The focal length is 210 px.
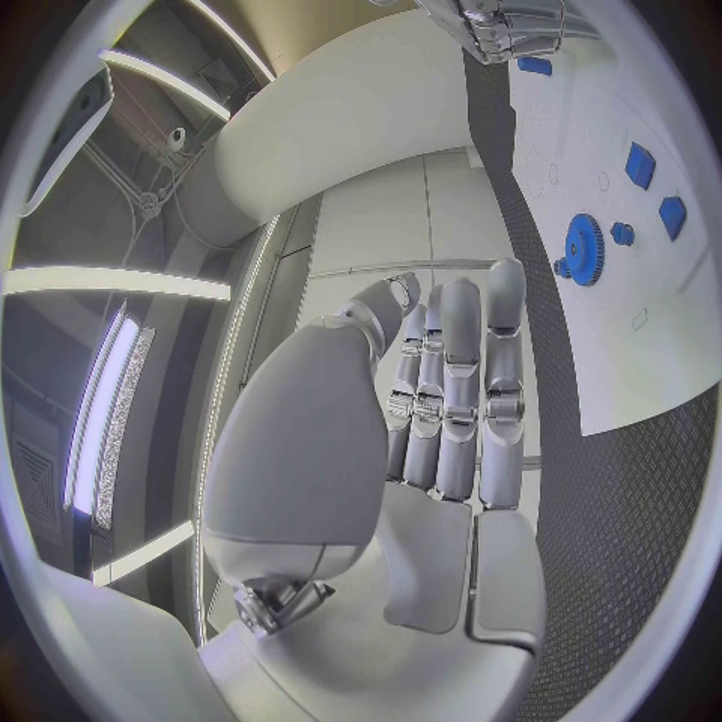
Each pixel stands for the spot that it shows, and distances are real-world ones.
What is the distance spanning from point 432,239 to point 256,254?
1397 mm

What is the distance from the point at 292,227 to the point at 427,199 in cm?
138.7

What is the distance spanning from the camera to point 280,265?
1.77 meters

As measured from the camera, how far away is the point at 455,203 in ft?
3.79

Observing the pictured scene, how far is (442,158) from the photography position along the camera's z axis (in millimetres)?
1307

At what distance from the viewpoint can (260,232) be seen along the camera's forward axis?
1515 millimetres

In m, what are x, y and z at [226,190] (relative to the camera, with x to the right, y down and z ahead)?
(-1.024, -1.018, 1.095)

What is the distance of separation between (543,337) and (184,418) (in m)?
2.00

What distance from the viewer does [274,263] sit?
1.80 m

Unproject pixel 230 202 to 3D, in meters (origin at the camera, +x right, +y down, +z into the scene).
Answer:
(-1.032, -0.986, 1.185)

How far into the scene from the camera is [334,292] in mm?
1253

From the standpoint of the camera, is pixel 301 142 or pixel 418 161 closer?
pixel 301 142

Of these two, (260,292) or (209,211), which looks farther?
(260,292)

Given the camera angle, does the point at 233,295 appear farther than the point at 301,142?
Yes

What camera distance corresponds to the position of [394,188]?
135.8 centimetres

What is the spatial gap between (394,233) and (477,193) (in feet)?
2.21

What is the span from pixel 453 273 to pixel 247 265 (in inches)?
60.02

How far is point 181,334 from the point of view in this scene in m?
1.24

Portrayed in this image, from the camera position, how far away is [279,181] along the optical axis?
1.17 m

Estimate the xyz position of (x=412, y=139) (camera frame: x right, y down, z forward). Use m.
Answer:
(0.312, -1.151, 0.989)

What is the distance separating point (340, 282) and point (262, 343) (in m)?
0.82
